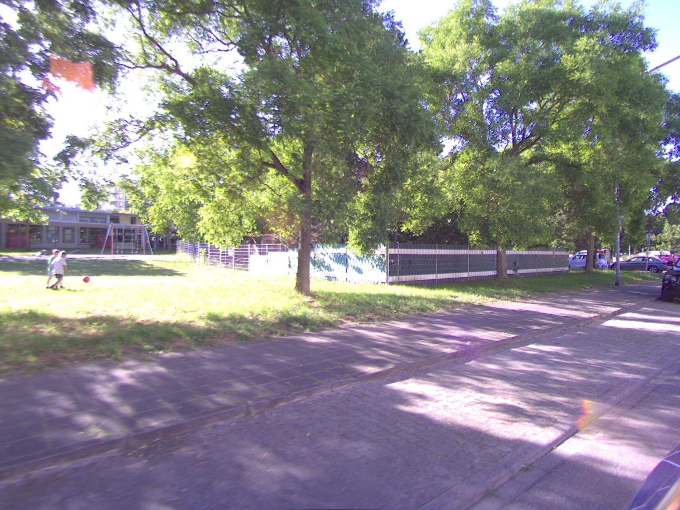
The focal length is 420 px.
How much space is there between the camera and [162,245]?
60010 millimetres

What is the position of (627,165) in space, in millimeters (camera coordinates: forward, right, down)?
(12669, 8605, -2584)

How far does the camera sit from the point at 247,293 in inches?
429

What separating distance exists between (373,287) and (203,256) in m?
22.3

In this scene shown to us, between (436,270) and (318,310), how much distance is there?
33.7 feet

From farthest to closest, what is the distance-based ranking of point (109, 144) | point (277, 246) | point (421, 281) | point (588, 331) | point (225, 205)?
point (277, 246), point (421, 281), point (225, 205), point (109, 144), point (588, 331)

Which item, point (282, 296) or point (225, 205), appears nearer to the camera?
point (282, 296)

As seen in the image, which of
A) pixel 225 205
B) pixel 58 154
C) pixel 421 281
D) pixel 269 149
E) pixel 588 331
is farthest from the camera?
pixel 421 281

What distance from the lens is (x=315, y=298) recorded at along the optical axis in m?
9.87

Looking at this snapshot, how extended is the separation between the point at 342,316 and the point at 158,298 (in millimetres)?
4738

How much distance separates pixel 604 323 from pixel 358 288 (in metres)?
6.40

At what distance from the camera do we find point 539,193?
1301 centimetres

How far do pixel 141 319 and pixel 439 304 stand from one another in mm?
6429

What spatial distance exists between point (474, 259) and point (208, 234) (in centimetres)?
1258

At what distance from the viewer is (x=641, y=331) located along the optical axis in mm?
8387

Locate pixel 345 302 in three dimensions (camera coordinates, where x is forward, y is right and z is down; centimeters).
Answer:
(916, 13, 100)

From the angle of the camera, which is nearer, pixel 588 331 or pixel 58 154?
pixel 588 331

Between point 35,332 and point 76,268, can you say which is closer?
point 35,332

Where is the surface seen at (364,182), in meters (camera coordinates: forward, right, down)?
(8.98, 0.54, -1.47)

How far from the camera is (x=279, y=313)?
7.83 m

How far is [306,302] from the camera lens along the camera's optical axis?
30.4 ft

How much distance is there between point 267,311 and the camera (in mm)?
8164

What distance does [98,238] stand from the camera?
51455mm
